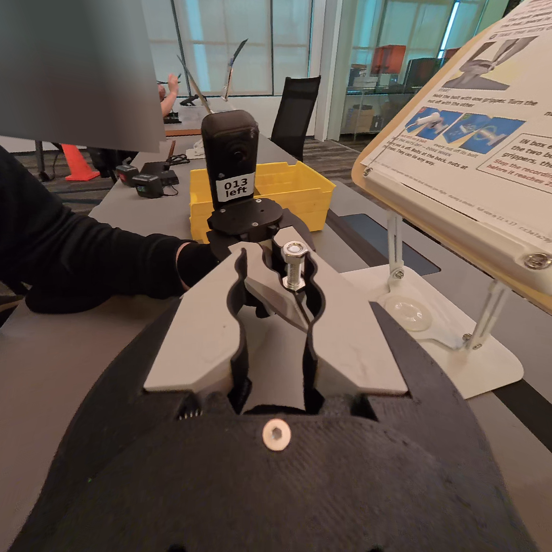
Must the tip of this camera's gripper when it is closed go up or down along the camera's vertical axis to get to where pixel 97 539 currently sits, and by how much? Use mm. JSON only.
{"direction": "down", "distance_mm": 57}

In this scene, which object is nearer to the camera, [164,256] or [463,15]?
[164,256]

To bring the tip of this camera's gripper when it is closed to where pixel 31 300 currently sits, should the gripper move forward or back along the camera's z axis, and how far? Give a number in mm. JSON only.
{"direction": "forward", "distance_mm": 191}

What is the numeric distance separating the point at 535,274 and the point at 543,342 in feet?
0.860

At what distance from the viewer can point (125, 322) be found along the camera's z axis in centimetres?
33.0

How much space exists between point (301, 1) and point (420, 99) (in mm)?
5572

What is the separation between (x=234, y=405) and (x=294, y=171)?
1.870 ft

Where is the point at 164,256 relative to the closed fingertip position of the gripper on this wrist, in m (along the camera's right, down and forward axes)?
(-0.153, -0.012, 0.164)

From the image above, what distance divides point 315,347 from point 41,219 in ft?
1.381

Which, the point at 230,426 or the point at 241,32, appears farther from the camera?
the point at 241,32

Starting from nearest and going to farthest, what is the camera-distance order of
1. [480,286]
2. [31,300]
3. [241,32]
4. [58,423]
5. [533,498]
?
[533,498]
[58,423]
[31,300]
[480,286]
[241,32]

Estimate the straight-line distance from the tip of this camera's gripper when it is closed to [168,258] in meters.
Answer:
0.220

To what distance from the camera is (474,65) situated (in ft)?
0.849

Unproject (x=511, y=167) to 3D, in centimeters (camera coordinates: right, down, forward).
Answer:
(19.1, -8.8, 18.9)

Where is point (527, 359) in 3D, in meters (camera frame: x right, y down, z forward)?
(0.306, 0.102, 0.282)

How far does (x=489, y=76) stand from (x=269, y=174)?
1.454 feet

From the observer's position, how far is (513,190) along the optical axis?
179 mm

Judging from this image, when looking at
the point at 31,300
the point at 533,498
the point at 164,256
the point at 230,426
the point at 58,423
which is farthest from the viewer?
the point at 31,300

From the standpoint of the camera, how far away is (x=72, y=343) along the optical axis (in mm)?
304

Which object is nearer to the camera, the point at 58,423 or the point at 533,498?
the point at 533,498

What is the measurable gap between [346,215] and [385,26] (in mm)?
5682

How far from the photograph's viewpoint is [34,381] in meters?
0.264

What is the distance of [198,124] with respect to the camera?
1728 mm

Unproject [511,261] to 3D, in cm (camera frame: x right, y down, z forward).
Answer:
(15.4, -0.9, 15.1)

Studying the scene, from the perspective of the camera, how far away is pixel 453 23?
4.227m

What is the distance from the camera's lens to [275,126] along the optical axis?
5.629 ft

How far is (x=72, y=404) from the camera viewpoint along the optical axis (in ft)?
0.805
